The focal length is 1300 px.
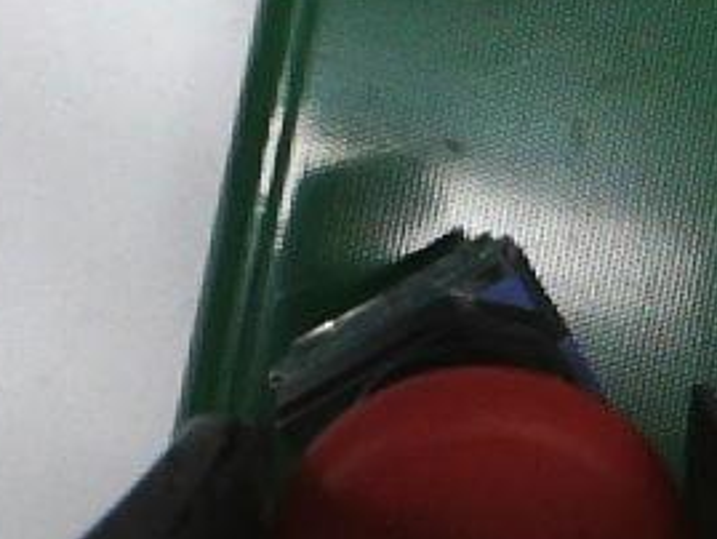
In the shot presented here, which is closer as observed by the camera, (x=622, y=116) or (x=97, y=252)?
(x=622, y=116)

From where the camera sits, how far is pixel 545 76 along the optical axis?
203 mm

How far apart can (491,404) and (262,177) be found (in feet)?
0.310

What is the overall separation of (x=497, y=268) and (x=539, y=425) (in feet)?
0.150

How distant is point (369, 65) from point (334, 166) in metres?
0.017

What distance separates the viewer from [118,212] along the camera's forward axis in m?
0.272

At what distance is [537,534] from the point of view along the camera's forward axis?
115mm

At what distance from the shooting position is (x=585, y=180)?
204mm

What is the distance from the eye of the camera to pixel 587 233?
0.205 m

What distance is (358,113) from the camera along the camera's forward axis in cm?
20.3

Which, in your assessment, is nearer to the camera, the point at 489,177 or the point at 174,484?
the point at 174,484

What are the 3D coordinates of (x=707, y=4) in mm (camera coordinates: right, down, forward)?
(55, -42, 203)

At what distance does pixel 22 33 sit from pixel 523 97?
117 mm

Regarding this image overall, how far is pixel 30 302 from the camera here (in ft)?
0.895

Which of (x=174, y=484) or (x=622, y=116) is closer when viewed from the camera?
(x=174, y=484)

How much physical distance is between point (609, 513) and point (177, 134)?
174 millimetres

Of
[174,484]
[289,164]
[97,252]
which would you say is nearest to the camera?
[174,484]

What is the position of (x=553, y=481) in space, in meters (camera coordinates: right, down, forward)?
(0.017, 0.019, 0.116)

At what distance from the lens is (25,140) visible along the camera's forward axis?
0.271 meters

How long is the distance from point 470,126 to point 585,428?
0.307 ft

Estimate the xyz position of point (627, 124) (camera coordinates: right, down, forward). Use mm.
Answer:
(43, -23, 204)

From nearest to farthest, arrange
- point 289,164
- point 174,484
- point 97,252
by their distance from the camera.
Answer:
1. point 174,484
2. point 289,164
3. point 97,252

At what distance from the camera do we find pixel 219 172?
0.272 m
